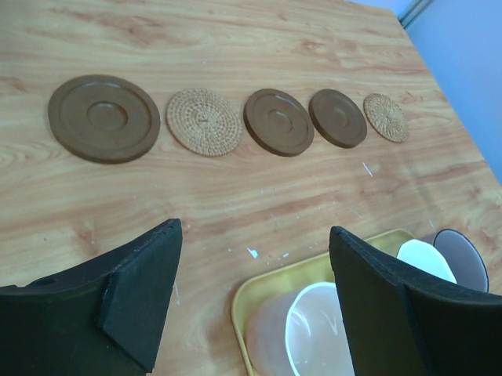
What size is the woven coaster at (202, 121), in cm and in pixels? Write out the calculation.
True size ≈ 9.9 cm
Opposite edges: (176, 94), (232, 150)
Apparent size = √((232 − 176)² + (150 − 94)²) = 79 px
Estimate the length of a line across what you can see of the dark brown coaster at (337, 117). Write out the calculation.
True size ≈ 10.5 cm
Opposite edges: (315, 96), (361, 142)
Apparent size = √((361 − 315)² + (142 − 96)²) = 65 px
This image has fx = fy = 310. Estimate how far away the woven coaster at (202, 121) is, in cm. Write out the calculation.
Depth = focal length × true size ÷ apparent size = 310 × 9.9 ÷ 79 = 38.8 cm
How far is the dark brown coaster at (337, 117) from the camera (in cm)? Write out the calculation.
Depth = focal length × true size ÷ apparent size = 310 × 10.5 ÷ 65 = 50.1 cm
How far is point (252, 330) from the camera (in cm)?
28.5
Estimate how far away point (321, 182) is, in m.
0.434
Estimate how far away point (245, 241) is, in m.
0.347
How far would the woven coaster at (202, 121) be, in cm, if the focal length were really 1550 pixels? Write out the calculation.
Depth = focal length × true size ÷ apparent size = 1550 × 9.9 ÷ 79 = 194.2 cm
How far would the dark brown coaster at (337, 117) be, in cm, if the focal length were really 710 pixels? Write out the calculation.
Depth = focal length × true size ÷ apparent size = 710 × 10.5 ÷ 65 = 114.7 cm
